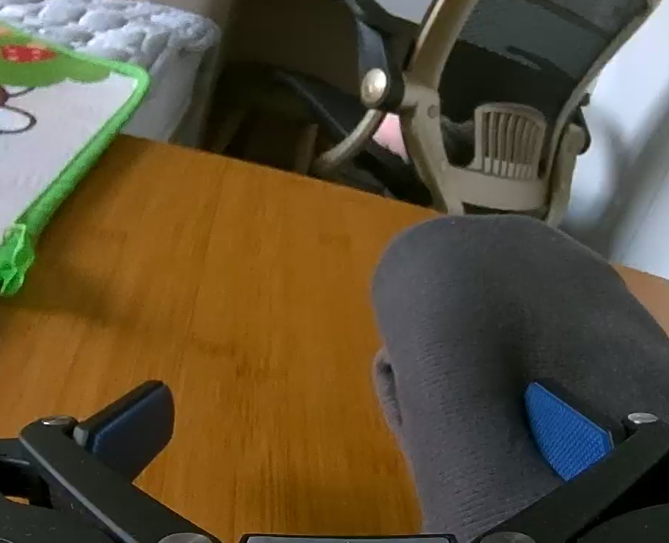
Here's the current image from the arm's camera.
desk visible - true
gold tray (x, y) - gold tray not visible
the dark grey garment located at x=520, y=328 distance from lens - 144 millimetres
